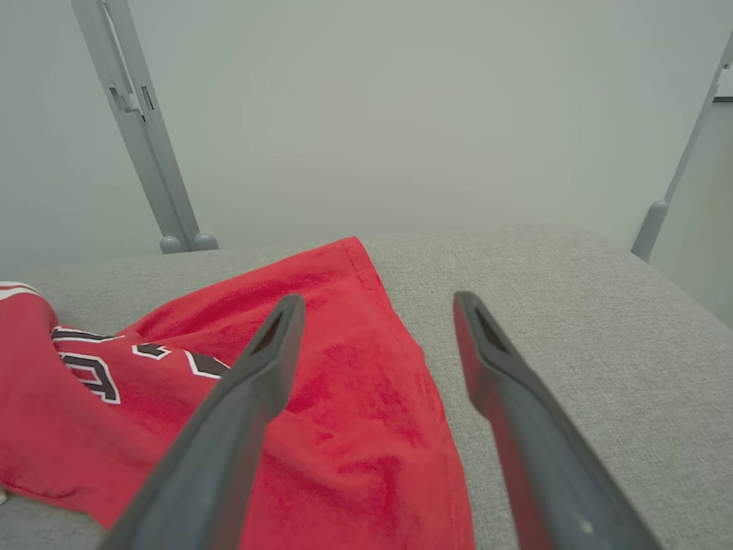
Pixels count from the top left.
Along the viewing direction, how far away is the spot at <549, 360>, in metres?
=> About 0.270 metres.
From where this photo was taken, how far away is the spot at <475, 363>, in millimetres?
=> About 86 millimetres.
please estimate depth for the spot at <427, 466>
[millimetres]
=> About 199 millimetres.
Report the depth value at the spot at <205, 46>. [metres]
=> About 0.546 metres.
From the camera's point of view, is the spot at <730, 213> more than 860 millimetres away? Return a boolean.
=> True
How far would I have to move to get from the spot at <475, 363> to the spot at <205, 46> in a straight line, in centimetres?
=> About 63.9 centimetres.
